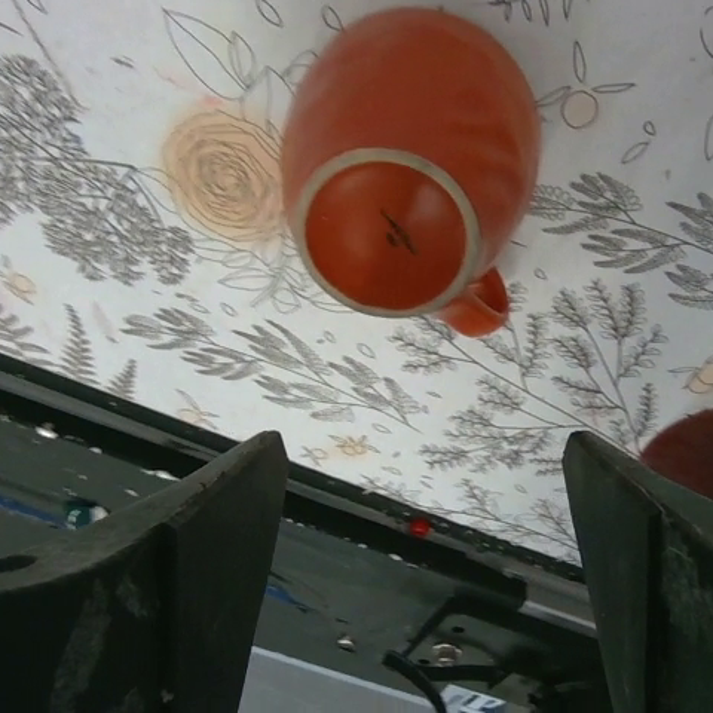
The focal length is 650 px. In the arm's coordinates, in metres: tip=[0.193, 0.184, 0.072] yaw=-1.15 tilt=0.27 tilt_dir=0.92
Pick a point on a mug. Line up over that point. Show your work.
Mug: at (388, 256)
Spot straight below the gripper: (450, 316)
Offset right in the image ≈ -0.006 m
Offset up in the image ≈ 0.047 m
Image right, in the arm's axes = (cos(yaw), sin(yaw)) = (cos(-1.15), sin(-1.15)) = (0.408, -0.913)
Image up, in the arm's axes = (-sin(yaw), cos(yaw)) = (0.913, 0.408)
Move = offset right × image right + offset up × image up = -0.006 × (0.408, -0.913) + 0.047 × (0.913, 0.408) = (0.040, 0.025) m
Goal = tip + move = (0.193, 0.184) + (0.040, 0.025) = (0.233, 0.209) m
Distance to move = √(0.040² + 0.025²) = 0.047 m
Already lined up (within 0.02 m)? 0.047 ≥ 0.02, so no
